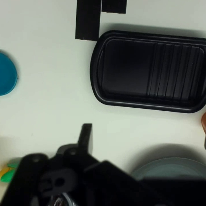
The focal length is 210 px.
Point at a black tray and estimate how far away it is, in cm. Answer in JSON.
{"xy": [124, 68], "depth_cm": 45.2}
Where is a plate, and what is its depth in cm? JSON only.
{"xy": [178, 169], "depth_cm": 50.7}
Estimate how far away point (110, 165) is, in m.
0.10
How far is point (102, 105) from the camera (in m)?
0.48
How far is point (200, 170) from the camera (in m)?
0.49
